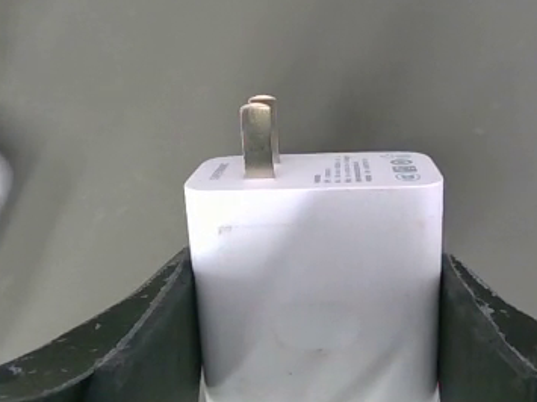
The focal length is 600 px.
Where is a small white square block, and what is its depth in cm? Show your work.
Location: (310, 318)
Edges: (191, 259), (440, 259)
Size in pixels = 440 − 191 = 249 px
Real size ≈ 5.2 cm
Depth = focal length × real size ÷ size in pixels = 600 × 5.2 ÷ 249 = 12.5 cm
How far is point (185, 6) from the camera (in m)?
0.158
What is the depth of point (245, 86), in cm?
16.4
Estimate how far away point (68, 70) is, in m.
0.160
